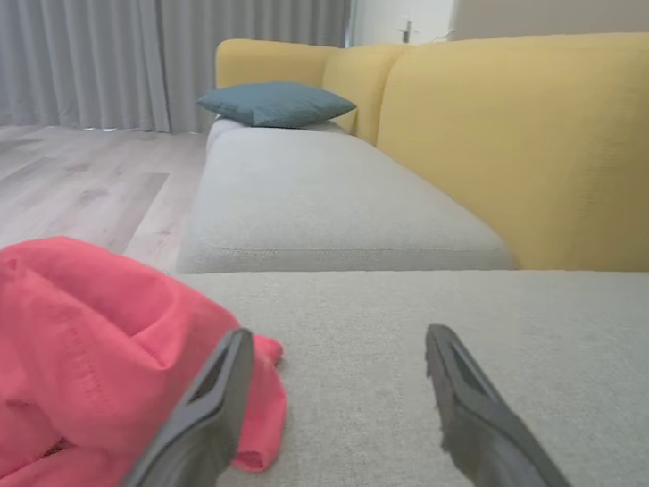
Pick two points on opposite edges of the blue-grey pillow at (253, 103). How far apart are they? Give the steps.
Physical size ≈ 65.8 cm
Edge pixels: (197, 101), (355, 108)
Apparent size = sqrt((355 - 197)^2 + (108 - 101)^2) = 158 px
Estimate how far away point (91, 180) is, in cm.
206.7
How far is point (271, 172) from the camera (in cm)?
92.2
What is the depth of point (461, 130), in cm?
101.6
